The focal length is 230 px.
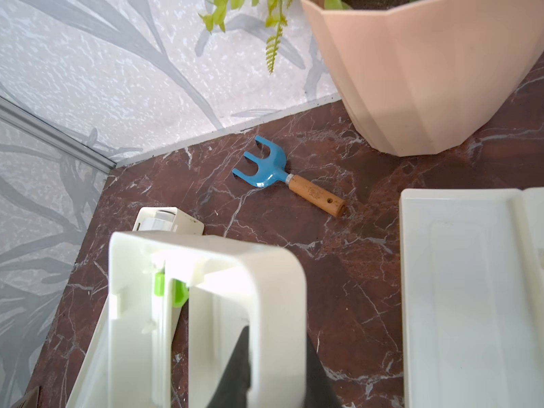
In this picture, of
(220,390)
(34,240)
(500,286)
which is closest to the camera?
(220,390)

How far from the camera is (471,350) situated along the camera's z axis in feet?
0.467

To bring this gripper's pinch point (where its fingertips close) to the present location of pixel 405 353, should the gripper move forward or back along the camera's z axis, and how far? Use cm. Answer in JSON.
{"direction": "forward", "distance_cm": 5.5}

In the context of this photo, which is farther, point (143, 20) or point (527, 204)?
point (143, 20)

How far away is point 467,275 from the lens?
156 millimetres

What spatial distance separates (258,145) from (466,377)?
357 millimetres

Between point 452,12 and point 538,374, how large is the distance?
0.195 metres

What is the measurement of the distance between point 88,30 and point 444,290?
1.732ft

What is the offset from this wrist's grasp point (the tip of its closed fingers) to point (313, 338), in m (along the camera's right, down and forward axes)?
(0.046, 0.088, 0.158)

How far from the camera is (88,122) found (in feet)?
1.708

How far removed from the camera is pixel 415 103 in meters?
0.190

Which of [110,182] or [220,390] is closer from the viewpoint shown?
[220,390]

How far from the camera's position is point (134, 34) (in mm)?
346

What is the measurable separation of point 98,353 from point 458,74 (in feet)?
1.520

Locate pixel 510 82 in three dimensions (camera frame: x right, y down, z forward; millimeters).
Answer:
(188, -89, 181)

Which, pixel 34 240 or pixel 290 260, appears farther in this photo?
pixel 34 240

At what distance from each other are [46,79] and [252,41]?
398mm

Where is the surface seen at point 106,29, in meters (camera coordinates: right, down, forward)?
(-0.246, -0.242, 0.342)

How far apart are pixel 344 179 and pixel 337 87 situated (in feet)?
0.370

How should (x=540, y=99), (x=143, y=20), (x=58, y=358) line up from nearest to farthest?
1. (x=540, y=99)
2. (x=143, y=20)
3. (x=58, y=358)

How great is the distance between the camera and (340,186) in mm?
307

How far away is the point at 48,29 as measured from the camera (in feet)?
1.141

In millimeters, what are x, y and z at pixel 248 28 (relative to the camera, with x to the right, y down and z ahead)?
(-33, -233, 327)

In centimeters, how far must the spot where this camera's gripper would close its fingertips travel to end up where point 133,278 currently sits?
8.4

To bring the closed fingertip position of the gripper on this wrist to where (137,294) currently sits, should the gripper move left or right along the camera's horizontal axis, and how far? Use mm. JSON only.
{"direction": "left", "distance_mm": 75}

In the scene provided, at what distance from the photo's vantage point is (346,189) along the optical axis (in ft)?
0.989

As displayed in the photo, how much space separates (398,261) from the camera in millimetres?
246
